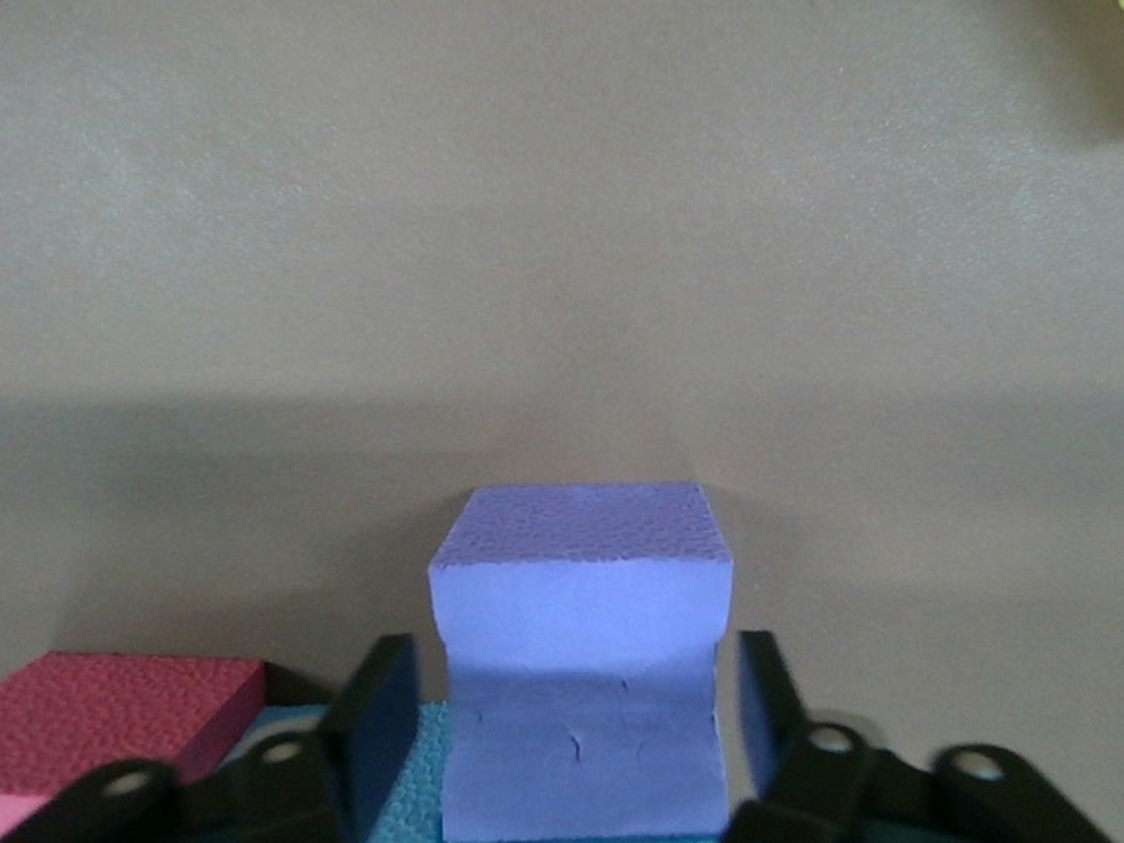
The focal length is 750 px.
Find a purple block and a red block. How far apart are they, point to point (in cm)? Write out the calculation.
Purple block: at (579, 638), depth ≈ 14.1 cm
Red block: at (117, 715), depth ≈ 17.9 cm
Offset across the image ≈ 11.8 cm
Depth offset = 17.9 − 14.1 = 3.8 cm
Distance = √(offset across the image² + depth offset²) = √(11.8² + 3.8²) = 12.4 cm
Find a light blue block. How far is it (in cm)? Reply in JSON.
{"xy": [418, 793], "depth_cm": 17.9}
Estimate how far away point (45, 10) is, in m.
0.186
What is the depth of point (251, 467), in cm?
20.1
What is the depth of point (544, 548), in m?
0.146
